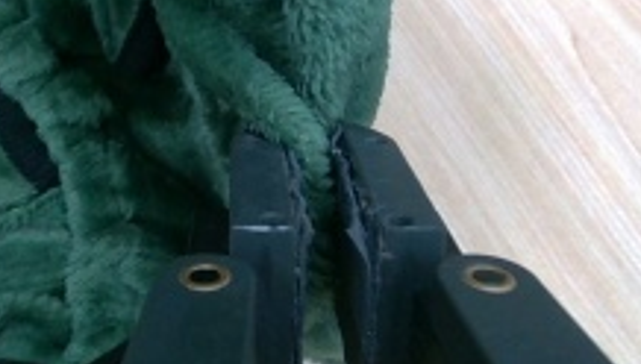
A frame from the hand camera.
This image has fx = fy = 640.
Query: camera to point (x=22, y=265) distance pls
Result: 0.16m
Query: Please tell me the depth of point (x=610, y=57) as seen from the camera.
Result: 0.26m
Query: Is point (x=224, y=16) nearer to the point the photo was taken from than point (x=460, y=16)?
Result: yes
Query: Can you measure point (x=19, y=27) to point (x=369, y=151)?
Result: 0.13m
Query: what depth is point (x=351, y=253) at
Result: 0.08m
